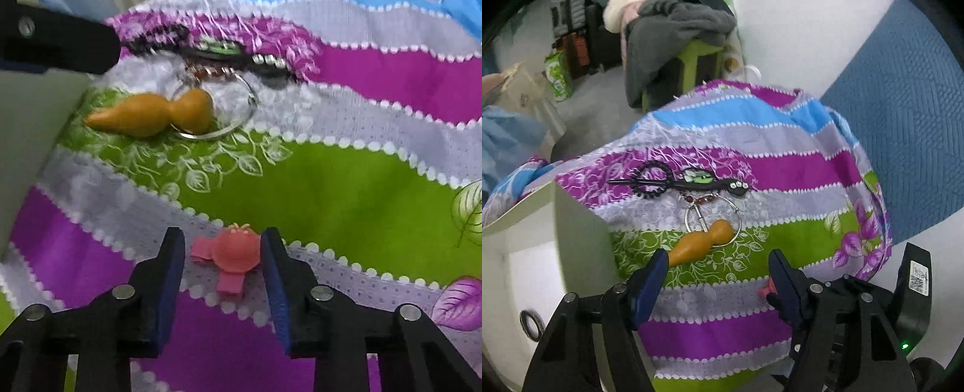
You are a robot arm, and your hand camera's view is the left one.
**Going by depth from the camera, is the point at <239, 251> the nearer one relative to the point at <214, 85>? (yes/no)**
Yes

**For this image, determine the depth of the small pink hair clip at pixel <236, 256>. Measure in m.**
0.13 meters

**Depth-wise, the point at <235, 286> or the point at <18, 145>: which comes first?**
The point at <235, 286>

